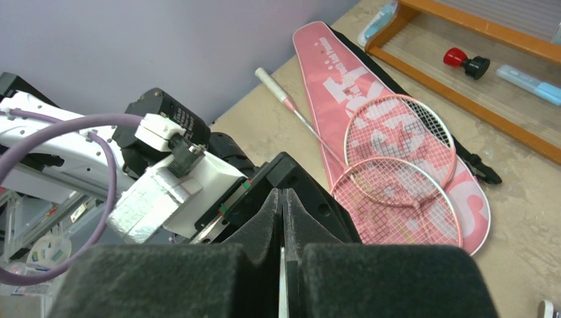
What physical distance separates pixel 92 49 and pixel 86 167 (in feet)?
1.021

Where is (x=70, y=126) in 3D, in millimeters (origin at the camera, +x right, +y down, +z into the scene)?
(-122, -21, 161)

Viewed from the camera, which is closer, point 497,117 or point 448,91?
point 497,117

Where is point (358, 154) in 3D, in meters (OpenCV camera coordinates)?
(0.150, -0.019, 0.590)

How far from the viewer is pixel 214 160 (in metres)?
0.180

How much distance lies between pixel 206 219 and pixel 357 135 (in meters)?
0.474

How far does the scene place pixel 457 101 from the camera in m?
0.550

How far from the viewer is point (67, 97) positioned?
0.632 m

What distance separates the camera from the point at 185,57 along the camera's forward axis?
0.707 m

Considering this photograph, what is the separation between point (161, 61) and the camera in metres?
0.684

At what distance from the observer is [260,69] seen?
807 mm

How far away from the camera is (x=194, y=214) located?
187 millimetres

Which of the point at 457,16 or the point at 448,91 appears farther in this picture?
the point at 448,91

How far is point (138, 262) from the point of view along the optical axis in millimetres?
33

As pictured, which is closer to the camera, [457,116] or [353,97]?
[457,116]

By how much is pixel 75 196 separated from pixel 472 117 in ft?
3.954

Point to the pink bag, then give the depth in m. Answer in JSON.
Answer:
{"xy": [331, 87], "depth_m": 0.691}

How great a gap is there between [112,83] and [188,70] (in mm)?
177
